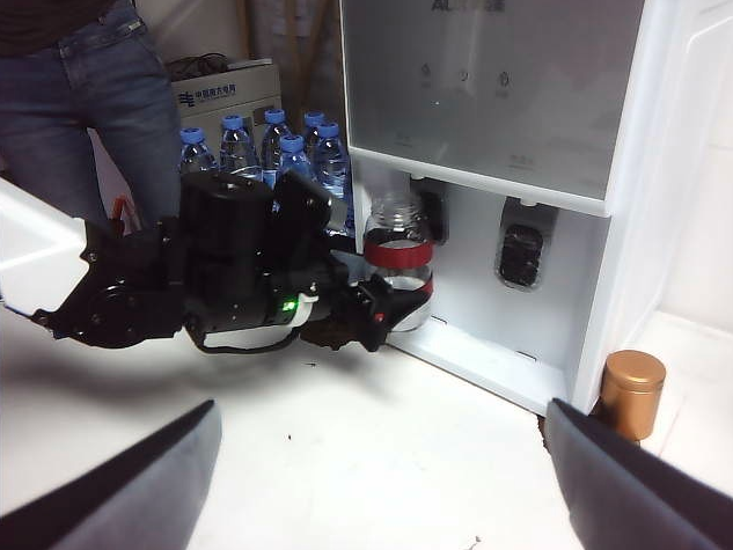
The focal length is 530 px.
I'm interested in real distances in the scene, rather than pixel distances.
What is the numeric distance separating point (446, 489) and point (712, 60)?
1.321 ft

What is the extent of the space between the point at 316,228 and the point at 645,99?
23.2 cm

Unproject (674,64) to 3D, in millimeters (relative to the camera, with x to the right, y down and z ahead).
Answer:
(189, -130, 323)

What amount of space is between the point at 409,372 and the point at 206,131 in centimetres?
172.5

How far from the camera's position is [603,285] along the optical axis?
39.1 cm

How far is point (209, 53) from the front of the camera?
2450 millimetres

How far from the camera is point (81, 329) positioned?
0.34 m

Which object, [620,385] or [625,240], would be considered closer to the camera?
[625,240]

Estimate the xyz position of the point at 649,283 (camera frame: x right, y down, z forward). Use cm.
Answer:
(27.1, 0.8, 50.4)

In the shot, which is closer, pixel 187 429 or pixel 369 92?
pixel 187 429

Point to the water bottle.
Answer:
(400, 268)

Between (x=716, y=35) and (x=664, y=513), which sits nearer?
(x=664, y=513)

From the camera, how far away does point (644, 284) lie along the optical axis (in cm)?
48.8

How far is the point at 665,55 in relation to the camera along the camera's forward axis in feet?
1.00

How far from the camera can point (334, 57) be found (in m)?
2.34

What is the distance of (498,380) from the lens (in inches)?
19.90

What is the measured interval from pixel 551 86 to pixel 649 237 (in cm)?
17.0

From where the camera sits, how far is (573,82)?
330mm
